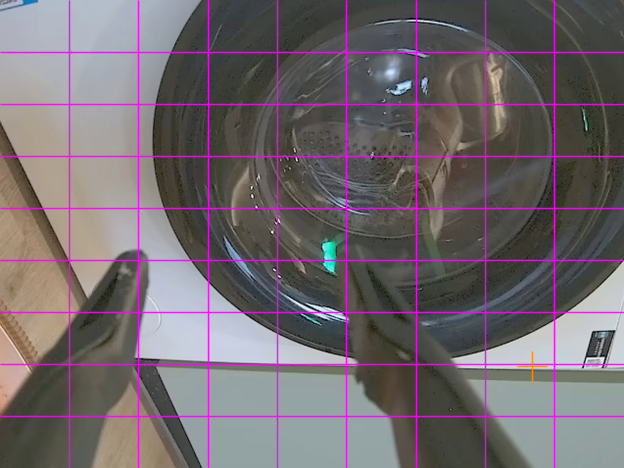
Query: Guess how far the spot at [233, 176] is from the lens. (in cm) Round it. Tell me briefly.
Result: Depth: 51 cm.
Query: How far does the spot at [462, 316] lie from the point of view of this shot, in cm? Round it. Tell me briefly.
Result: 58 cm.
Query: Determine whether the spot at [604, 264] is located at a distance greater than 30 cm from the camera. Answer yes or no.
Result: yes
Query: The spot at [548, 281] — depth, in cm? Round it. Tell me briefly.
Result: Looks like 54 cm.
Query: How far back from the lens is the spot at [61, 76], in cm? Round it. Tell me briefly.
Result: 48 cm or so.
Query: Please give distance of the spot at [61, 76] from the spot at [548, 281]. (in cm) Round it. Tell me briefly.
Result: It comes to 57 cm.
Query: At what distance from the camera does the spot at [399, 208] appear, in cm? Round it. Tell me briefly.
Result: I'd say 56 cm.
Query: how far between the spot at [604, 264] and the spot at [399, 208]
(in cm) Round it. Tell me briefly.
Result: About 21 cm.
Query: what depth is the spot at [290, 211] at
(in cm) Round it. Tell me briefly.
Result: Its depth is about 55 cm.
